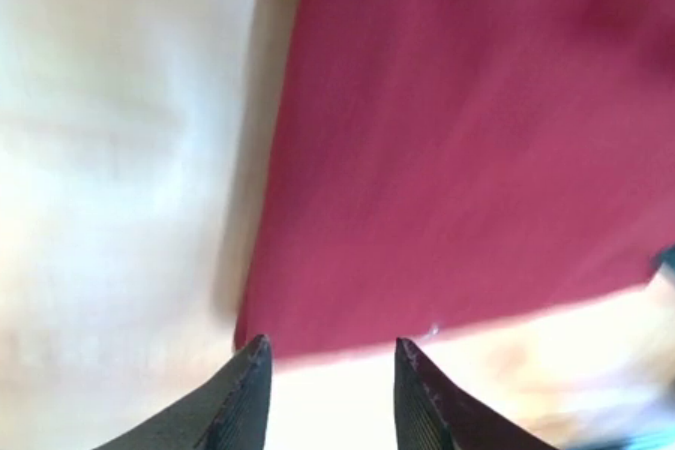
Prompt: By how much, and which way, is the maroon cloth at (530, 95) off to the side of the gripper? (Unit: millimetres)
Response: 65 millimetres to the right

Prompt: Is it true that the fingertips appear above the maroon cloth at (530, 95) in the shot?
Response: no

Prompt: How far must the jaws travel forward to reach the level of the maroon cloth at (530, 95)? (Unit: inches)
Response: 4 inches

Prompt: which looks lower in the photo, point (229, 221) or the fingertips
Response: the fingertips

